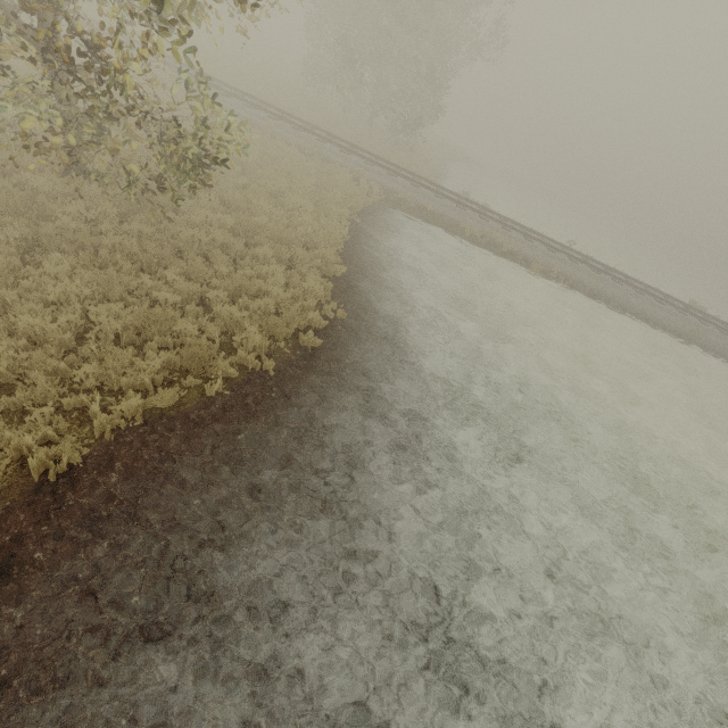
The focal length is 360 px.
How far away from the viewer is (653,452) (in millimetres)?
11102

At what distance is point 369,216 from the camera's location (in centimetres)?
1603

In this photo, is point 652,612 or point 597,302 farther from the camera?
point 597,302

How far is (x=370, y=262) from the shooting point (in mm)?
12820

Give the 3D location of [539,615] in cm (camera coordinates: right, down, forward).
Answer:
(287, 412, 595)

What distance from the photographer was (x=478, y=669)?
16.6ft

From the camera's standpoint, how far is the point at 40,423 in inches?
200

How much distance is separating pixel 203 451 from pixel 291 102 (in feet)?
94.6

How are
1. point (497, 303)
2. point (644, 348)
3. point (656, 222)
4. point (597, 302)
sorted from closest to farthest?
point (497, 303) → point (644, 348) → point (597, 302) → point (656, 222)

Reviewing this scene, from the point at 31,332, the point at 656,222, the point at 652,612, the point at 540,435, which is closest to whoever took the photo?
the point at 31,332

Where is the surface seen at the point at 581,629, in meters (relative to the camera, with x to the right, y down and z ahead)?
(3.63, 4.43, 6.07)

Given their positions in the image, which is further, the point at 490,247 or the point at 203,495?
the point at 490,247

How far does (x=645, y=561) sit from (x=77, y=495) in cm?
1043

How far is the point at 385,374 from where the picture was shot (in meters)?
8.72

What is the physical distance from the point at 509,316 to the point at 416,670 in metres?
12.3

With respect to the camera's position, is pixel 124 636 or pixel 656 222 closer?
pixel 124 636

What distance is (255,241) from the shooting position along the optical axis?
10.4 metres

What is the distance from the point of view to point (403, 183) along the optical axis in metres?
19.6

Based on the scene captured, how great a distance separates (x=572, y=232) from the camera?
3325 cm

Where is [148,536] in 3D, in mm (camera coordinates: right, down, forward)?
(-2776, 2219, 4688)

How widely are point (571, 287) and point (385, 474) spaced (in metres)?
17.5

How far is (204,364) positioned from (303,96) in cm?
3145
